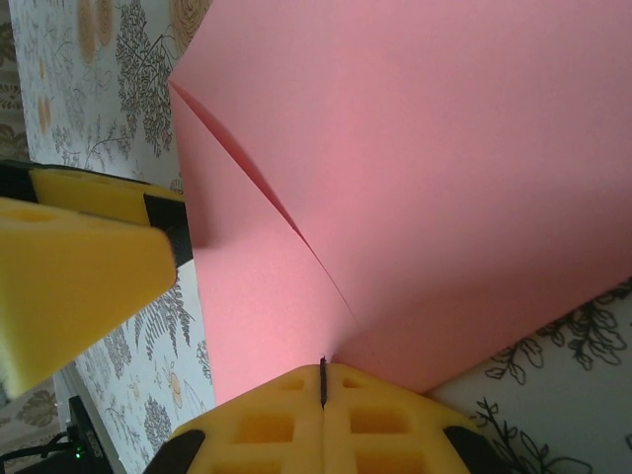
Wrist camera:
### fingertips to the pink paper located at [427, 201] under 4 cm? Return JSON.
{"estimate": false}

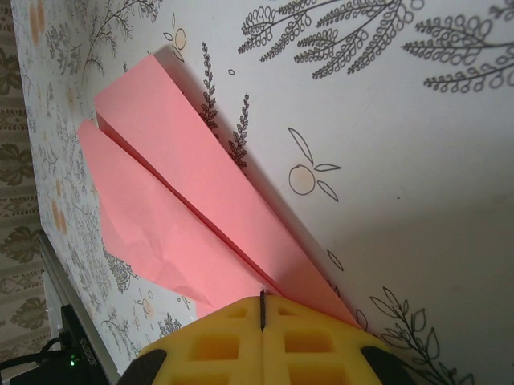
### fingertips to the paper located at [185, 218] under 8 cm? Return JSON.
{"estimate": true}

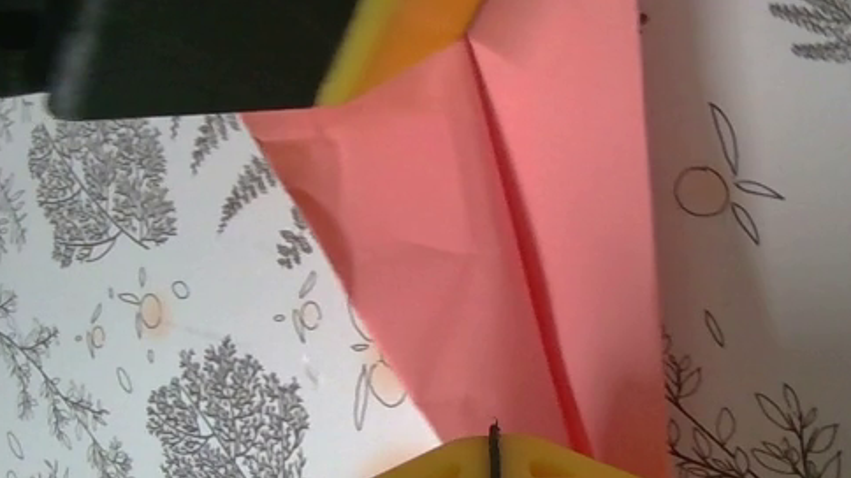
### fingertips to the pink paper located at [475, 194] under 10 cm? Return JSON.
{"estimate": true}

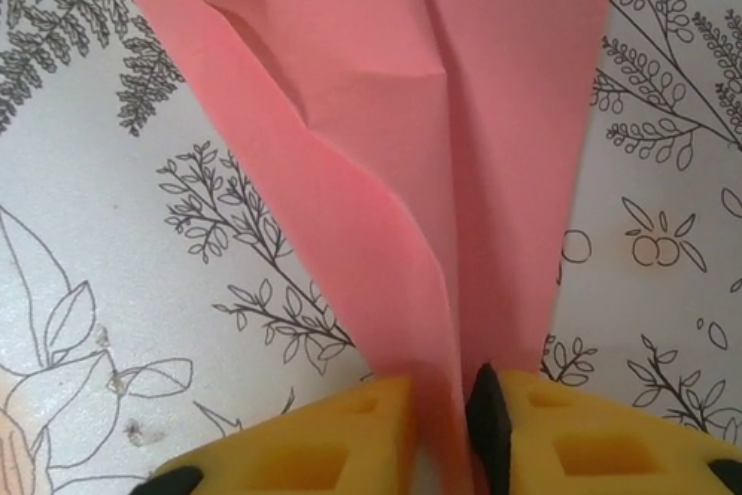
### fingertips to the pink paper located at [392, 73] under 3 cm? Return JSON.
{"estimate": false}

